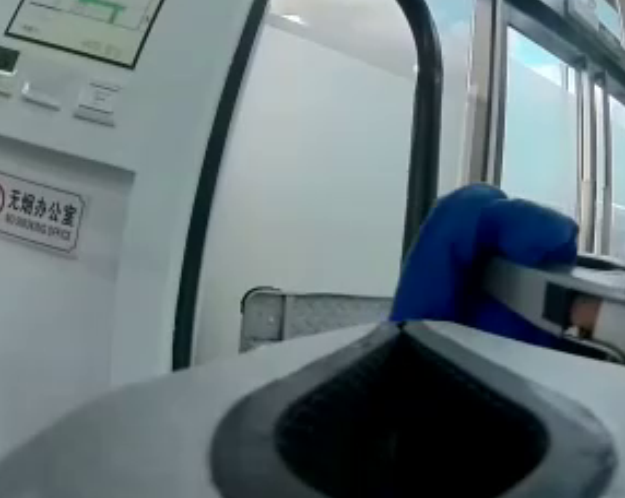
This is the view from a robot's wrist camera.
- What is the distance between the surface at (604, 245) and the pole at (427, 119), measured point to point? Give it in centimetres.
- Roughly 179.9 centimetres.
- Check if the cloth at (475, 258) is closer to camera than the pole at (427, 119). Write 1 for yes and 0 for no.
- 1
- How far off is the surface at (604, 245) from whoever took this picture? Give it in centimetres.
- Roughly 132.9 centimetres.
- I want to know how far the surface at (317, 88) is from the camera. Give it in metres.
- Roughly 0.965 metres.
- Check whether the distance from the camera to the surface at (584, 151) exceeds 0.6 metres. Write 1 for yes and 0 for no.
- 1
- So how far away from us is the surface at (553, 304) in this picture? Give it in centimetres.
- Roughly 13.4 centimetres.
